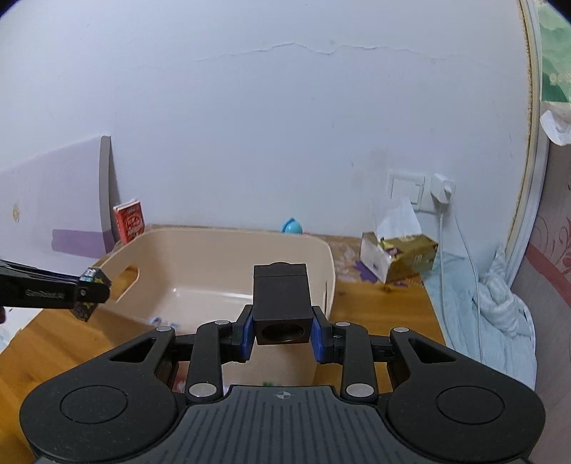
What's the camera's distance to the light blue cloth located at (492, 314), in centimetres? 42.6
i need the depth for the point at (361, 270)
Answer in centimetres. 52.1
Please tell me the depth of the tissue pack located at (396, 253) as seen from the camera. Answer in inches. 17.9
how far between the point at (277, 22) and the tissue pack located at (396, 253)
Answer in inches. 22.4
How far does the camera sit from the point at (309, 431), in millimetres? 44
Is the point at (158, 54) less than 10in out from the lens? no
